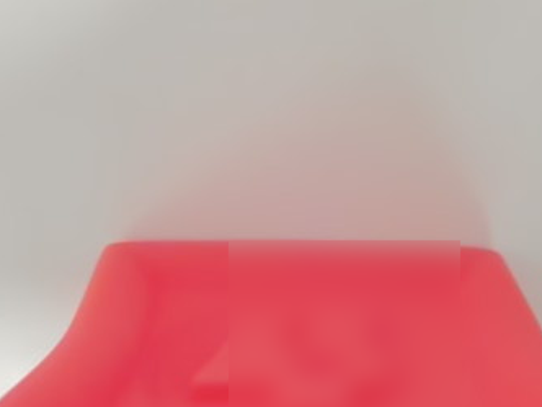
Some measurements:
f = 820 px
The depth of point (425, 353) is 0.085 m.
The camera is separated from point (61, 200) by 0.112 m.
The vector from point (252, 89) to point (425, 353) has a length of 0.042 m.
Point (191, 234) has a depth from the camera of 0.112 m.
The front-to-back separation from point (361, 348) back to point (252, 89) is 0.022 m.
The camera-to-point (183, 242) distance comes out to 0.111 m.
